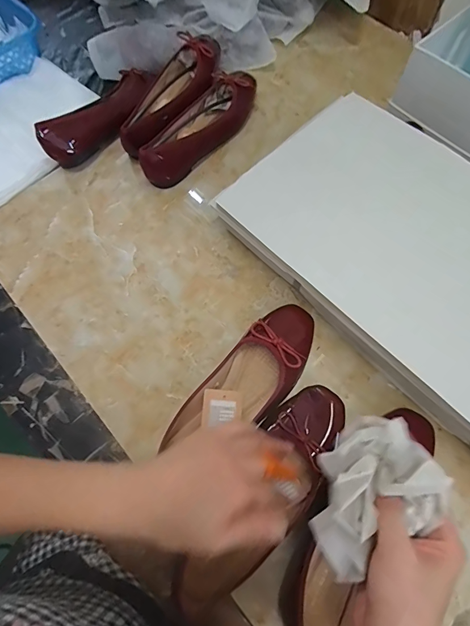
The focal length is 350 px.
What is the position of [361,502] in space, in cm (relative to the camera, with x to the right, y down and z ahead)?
(9.4, 14.2, 26.5)

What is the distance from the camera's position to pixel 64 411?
0.432m

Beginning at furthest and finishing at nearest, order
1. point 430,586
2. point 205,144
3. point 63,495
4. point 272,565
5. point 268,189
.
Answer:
1. point 205,144
2. point 268,189
3. point 272,565
4. point 63,495
5. point 430,586

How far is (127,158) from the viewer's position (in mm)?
551

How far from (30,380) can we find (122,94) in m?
0.450

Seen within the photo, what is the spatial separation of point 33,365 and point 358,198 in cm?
48.0

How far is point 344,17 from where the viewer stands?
0.643m

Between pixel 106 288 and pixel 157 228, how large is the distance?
11.2 centimetres

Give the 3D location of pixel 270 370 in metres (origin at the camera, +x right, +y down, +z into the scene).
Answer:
(0.042, 0.069, 0.424)

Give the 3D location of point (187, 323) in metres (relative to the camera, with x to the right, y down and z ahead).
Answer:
(-0.061, 0.013, 0.454)

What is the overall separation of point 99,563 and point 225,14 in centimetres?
79.0

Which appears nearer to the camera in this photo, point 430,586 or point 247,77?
point 430,586

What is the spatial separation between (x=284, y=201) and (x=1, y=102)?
1.767 feet

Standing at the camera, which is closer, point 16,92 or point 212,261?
point 212,261

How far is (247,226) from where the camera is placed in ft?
1.558

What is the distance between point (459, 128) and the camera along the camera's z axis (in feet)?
1.657

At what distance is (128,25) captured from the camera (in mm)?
622

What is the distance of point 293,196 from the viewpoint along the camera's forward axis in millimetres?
471

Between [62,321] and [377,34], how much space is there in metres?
0.714

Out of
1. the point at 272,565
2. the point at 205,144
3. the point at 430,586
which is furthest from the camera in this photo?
the point at 205,144

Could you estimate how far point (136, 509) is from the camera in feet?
0.898

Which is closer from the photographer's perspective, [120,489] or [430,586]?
[430,586]

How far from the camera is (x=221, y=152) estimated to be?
55.3 centimetres
